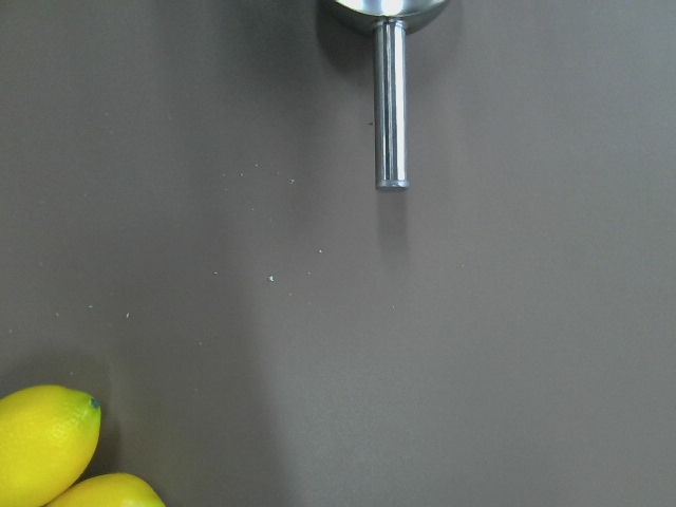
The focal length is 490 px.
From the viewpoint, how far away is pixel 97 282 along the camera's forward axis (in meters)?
0.320

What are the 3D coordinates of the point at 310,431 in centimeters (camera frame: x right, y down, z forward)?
(-2.0, 12.1, 32.9)

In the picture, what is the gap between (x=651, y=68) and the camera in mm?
320

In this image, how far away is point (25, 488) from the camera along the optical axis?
268 millimetres

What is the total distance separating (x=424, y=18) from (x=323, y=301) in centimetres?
18.2

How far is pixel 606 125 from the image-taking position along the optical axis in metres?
0.322

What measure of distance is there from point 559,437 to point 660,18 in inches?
11.33

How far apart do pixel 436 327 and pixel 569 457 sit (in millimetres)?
130

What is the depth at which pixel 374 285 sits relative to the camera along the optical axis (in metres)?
0.325

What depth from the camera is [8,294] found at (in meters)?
0.319

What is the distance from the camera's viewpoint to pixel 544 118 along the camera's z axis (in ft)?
1.052

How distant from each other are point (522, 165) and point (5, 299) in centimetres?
35.1

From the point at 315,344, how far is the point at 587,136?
227 mm

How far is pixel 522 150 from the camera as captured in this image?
321mm

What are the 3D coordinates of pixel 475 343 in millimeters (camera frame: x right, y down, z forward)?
(92, 62, 328)

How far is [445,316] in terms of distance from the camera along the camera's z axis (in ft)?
1.072

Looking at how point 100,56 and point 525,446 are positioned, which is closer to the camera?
point 100,56

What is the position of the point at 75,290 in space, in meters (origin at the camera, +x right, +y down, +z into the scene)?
(-0.173, 0.026, 0.320)

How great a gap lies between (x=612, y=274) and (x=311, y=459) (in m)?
0.238
